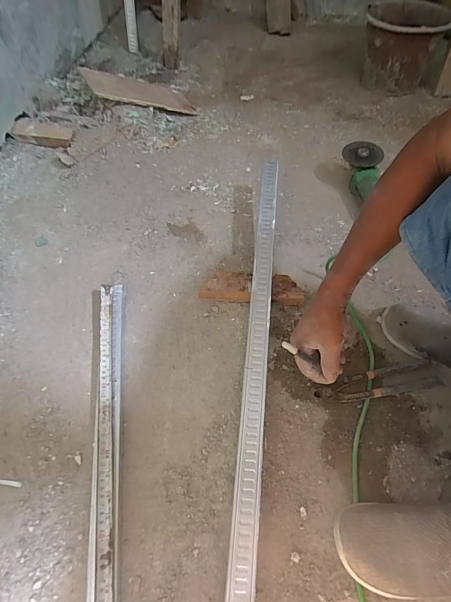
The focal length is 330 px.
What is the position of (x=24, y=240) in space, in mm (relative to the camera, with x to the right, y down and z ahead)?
(-418, -125, 746)

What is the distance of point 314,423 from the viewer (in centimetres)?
50.6

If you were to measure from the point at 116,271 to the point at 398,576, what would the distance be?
2.191 ft

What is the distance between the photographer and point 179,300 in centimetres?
64.6

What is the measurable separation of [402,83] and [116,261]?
3.559ft

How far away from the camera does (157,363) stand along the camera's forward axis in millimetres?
570

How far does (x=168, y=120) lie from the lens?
1001mm

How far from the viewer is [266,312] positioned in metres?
0.563

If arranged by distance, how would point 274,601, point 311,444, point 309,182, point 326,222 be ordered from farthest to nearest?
point 309,182 → point 326,222 → point 311,444 → point 274,601

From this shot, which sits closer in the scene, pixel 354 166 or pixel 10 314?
pixel 10 314

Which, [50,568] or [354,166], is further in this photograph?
[354,166]

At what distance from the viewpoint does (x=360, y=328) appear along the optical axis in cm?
59.8

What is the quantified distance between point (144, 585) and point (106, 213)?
2.292ft

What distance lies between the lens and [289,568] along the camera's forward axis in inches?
15.99

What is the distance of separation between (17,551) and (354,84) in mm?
1509

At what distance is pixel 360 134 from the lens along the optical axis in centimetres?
97.9

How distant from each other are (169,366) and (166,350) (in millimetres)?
31

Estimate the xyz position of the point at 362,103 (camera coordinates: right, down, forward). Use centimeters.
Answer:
(46.1, -65.3, 108.6)

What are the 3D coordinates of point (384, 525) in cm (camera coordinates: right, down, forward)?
(20.2, 28.4, 38.4)

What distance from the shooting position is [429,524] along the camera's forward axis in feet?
1.214

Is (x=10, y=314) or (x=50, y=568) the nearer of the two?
(x=50, y=568)

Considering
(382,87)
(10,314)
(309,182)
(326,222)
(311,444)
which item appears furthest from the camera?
(382,87)

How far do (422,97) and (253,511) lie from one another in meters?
1.381
